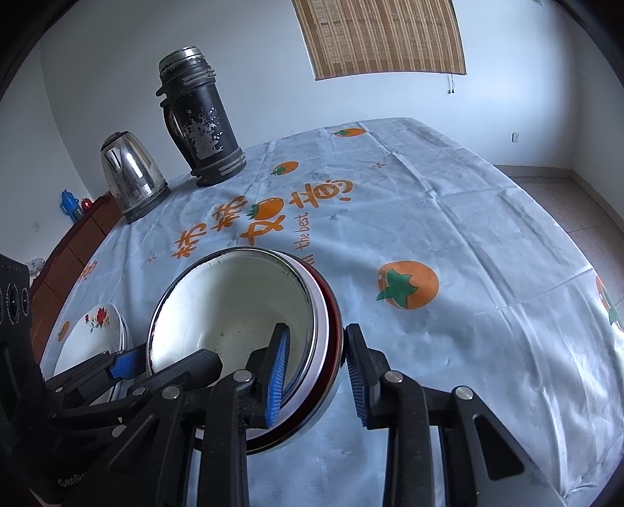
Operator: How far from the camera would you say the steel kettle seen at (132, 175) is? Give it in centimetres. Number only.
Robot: 44.7
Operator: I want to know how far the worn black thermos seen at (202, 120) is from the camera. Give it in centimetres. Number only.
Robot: 37.6
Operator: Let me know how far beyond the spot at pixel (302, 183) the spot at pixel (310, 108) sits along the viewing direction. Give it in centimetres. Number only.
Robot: 104.2
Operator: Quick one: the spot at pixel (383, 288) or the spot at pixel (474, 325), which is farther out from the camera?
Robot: spot at pixel (383, 288)
